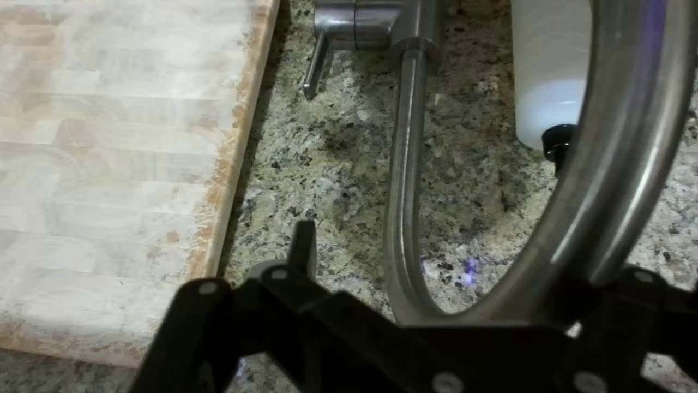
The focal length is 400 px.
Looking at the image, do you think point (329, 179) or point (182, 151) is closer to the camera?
point (182, 151)

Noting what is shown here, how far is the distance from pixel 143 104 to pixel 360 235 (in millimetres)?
217

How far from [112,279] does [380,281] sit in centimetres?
19.7

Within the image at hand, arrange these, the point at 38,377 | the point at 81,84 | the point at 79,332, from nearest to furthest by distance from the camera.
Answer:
the point at 79,332 → the point at 38,377 → the point at 81,84

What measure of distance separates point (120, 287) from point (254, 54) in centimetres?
21.4

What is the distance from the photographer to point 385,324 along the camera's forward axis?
8.8cm

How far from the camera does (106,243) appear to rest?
0.30m

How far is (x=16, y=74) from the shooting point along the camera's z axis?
375 mm

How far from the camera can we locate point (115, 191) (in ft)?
1.04

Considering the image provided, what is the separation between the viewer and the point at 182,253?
11.46 inches

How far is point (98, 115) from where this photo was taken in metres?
0.34

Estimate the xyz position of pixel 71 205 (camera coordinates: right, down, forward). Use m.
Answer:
(-0.222, 0.006, 0.317)

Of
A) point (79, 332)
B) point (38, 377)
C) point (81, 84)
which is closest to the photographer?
point (79, 332)

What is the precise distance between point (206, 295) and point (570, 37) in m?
0.32

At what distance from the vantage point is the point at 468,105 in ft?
1.25

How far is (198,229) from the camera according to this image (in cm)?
29.6

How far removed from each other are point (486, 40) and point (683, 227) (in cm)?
24.3

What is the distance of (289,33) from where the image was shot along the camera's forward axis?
0.44 meters

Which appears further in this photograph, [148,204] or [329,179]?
[329,179]

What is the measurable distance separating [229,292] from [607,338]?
8.9 centimetres

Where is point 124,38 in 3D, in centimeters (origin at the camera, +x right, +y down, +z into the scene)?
(-21.2, -14.8, 37.4)

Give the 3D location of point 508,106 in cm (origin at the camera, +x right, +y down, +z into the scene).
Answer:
(14.7, -8.5, 37.5)

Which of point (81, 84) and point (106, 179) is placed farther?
point (81, 84)
